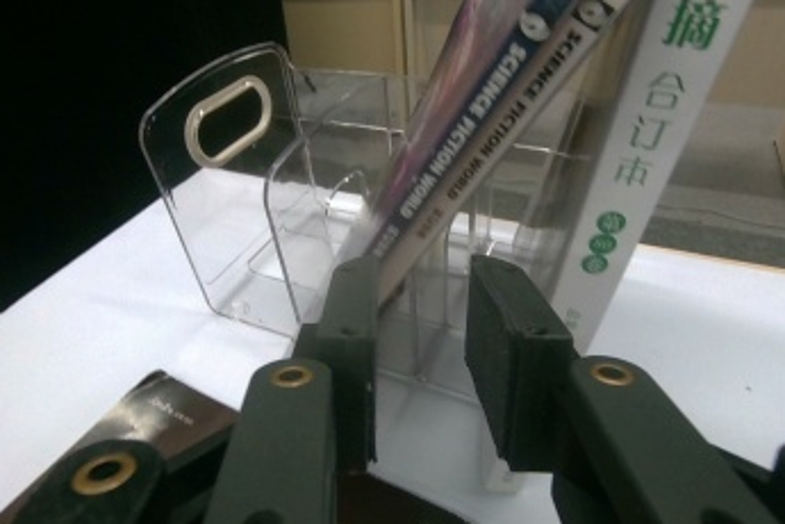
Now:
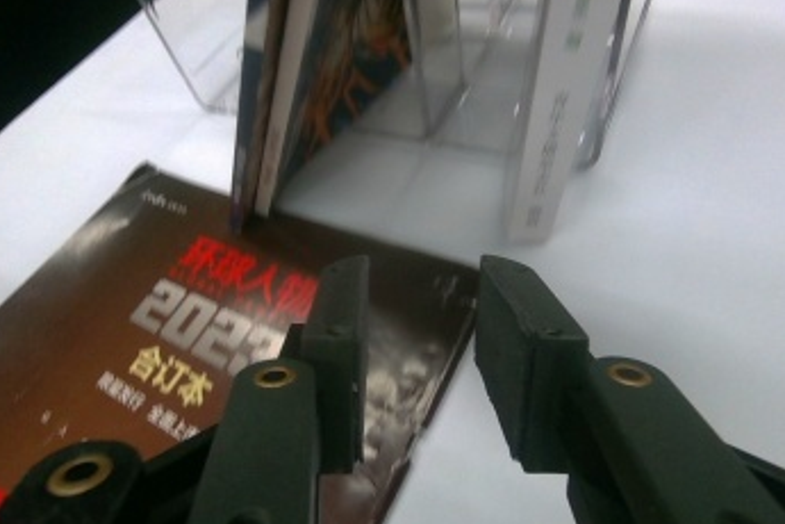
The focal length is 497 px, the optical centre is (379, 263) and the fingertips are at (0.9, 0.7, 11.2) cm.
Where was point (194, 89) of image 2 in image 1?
[204, 289]
